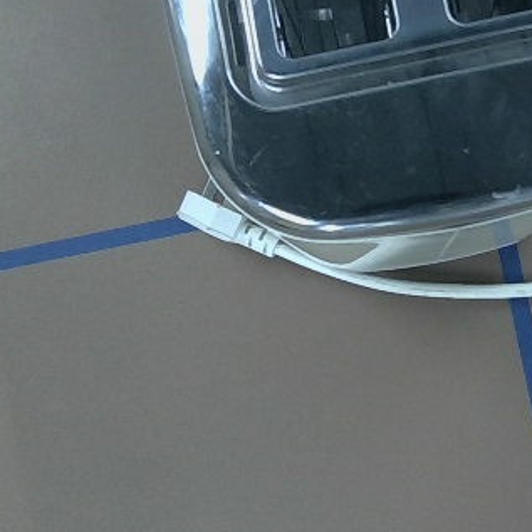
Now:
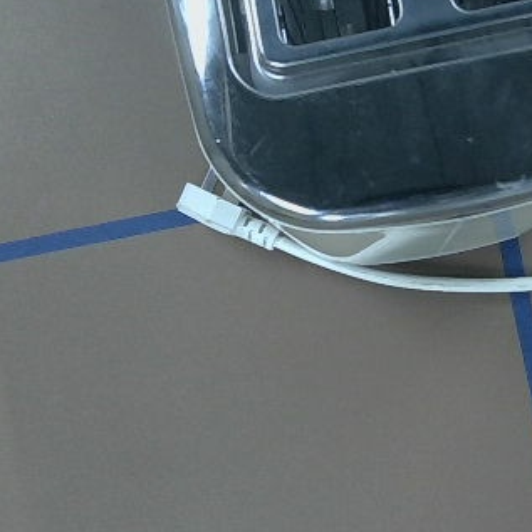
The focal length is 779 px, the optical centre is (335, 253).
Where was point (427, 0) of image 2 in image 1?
[423, 12]
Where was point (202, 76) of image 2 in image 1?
[201, 88]
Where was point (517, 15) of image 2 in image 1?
[513, 27]
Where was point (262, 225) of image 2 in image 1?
[262, 233]
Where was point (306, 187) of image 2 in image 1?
[304, 197]
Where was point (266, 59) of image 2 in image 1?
[264, 71]
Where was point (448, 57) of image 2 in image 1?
[445, 69]
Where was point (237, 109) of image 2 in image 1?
[236, 122]
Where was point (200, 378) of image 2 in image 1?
[202, 384]
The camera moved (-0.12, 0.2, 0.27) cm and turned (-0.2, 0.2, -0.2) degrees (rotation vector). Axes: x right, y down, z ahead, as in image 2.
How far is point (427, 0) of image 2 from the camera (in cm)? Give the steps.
Same point in image 1: (423, 12)
Lens distortion: small
With the camera's turn undone = (423, 12) rotated by (0.2, -0.2, 0.2) degrees = (421, 9)
Shift in y = 9 − 0 = 9 px, too small to triangulate
Estimated depth ≈ 22.7 cm
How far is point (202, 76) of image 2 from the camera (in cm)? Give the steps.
Same point in image 1: (201, 88)
Lens distortion: small
With the camera's turn undone = (201, 88) rotated by (0.2, -0.2, 0.2) degrees = (199, 85)
Shift in y = 85 − 76 = 9 px, too small to triangulate
Estimated depth ≈ 23.2 cm
